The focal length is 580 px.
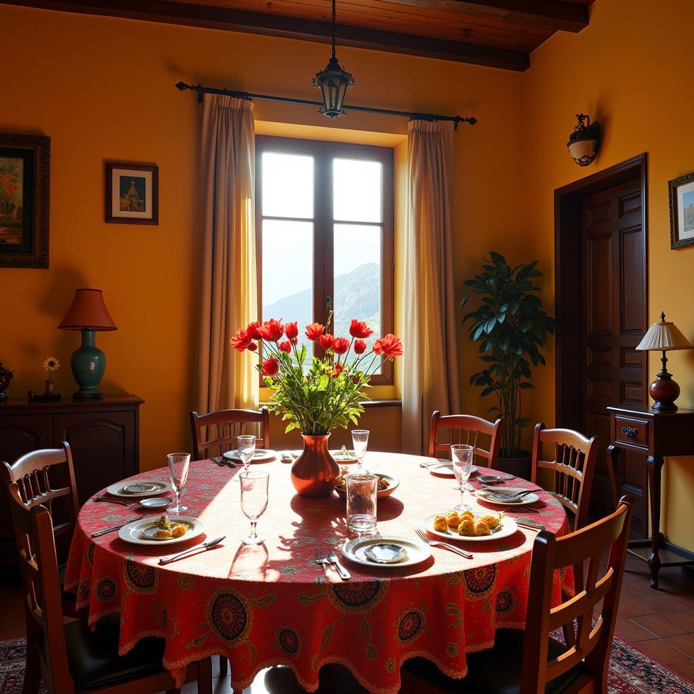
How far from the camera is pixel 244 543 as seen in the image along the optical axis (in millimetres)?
1467

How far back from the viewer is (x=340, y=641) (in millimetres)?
1245

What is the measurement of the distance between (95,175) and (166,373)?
1347 millimetres

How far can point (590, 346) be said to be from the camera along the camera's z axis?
4.18 m

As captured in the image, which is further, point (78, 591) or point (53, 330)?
point (53, 330)

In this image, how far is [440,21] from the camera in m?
4.06

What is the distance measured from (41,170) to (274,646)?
11.1 feet

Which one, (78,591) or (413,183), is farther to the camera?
(413,183)

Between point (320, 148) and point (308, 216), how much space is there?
1.76ft

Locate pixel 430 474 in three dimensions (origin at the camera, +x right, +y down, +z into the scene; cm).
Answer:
(32, 49, 223)

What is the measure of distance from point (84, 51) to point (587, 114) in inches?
131

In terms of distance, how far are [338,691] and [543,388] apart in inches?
122

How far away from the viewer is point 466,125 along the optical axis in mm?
4484

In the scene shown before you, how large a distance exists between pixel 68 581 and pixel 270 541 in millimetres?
645

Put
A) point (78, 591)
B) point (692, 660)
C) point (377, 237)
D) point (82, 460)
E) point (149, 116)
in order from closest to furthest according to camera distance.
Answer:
1. point (78, 591)
2. point (692, 660)
3. point (82, 460)
4. point (149, 116)
5. point (377, 237)

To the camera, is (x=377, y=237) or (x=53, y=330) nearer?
(x=53, y=330)

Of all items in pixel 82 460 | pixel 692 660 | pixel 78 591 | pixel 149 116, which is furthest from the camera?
pixel 149 116

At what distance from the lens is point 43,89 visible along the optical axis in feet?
11.8

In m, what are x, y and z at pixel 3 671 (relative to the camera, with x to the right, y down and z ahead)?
(-1.30, 1.23, 2.19)

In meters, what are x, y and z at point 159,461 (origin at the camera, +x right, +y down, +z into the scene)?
(-1.23, 0.75, 3.78)

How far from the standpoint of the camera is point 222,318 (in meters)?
3.80

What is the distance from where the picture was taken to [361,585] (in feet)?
4.03

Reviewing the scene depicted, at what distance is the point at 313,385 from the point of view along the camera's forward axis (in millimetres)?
1812
